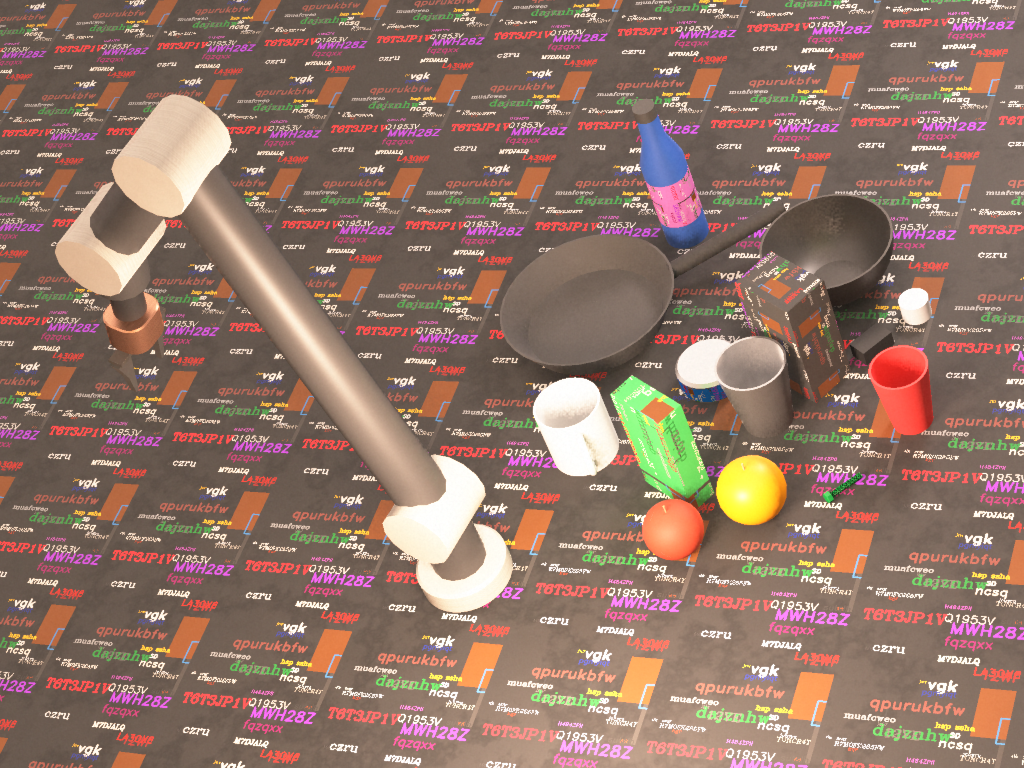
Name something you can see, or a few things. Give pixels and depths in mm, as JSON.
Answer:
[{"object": "mug", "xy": [576, 426], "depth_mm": 2943}, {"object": "pan", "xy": [602, 297], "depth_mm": 3211}]

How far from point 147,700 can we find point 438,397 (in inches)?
21.95

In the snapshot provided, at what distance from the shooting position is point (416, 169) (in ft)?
11.562

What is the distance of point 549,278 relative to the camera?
10.652ft

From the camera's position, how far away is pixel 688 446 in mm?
2849

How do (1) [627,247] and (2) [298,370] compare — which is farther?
(1) [627,247]

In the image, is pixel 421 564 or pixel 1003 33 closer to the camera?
pixel 421 564

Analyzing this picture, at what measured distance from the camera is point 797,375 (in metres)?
2.956

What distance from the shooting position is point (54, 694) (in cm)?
302.9

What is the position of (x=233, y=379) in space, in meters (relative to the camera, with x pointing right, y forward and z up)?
(-0.388, 3.332, 0.006)

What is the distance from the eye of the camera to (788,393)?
292.2 cm

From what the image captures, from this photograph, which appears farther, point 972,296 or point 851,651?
point 972,296

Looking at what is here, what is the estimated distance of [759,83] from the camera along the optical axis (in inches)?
134.59

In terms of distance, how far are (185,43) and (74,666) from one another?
127.4 centimetres

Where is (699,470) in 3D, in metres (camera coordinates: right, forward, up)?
(0.226, 2.882, -0.104)

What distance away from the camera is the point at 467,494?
9.317ft

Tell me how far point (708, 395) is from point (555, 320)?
0.291m

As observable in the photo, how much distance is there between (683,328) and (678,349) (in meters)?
0.037
